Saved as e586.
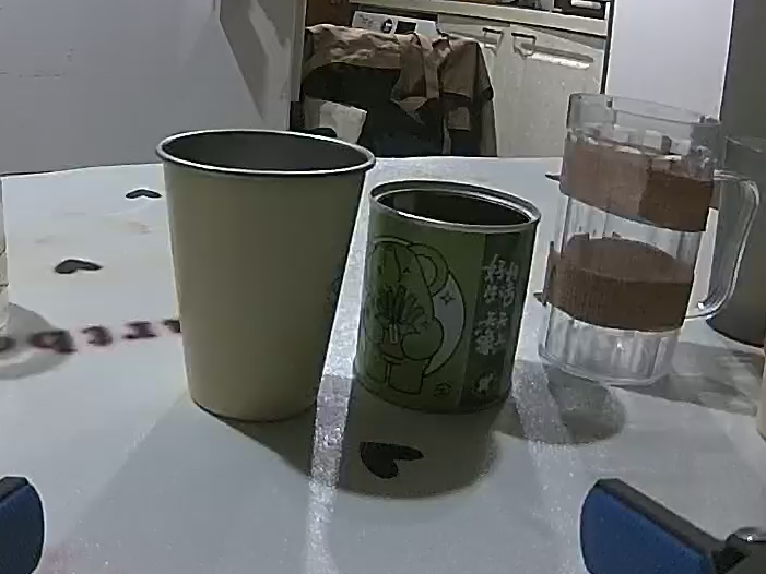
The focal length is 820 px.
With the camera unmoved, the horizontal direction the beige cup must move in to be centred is right.
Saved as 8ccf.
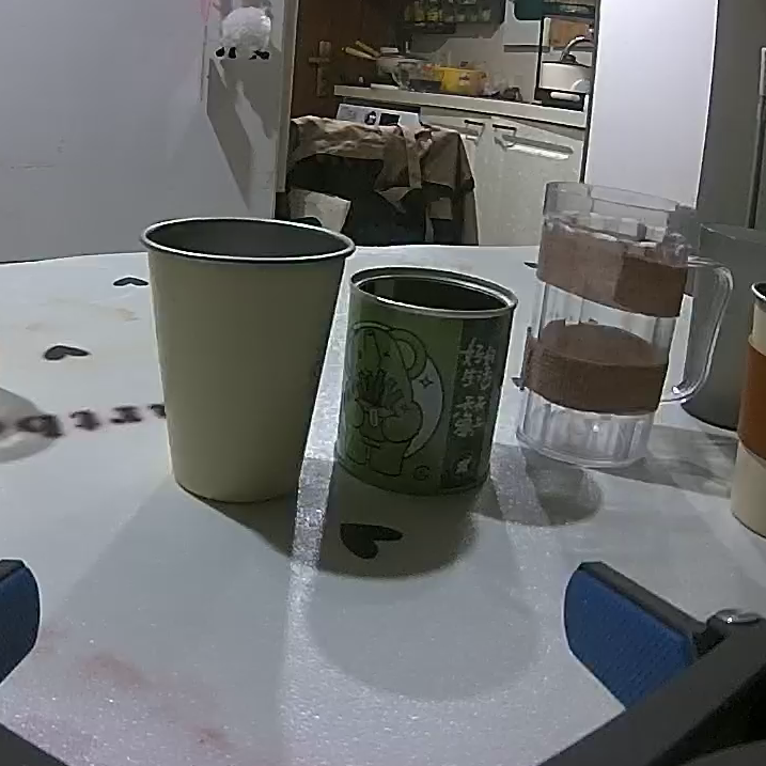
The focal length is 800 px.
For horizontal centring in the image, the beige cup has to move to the right.
